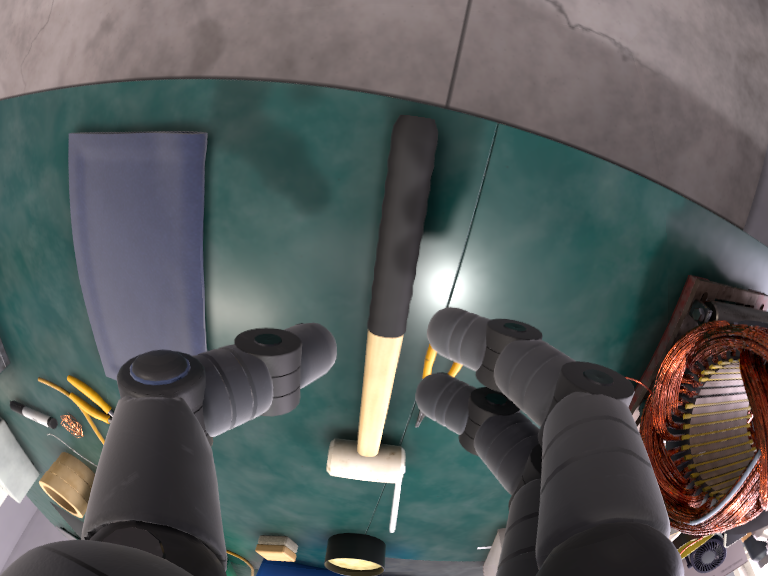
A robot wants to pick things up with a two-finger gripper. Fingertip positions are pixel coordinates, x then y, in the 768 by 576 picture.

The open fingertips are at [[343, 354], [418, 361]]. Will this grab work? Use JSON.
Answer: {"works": true}

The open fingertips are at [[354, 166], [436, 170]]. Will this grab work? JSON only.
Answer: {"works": false, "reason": "off_balance"}

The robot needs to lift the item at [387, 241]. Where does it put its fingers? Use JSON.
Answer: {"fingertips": [[352, 330], [420, 334]]}

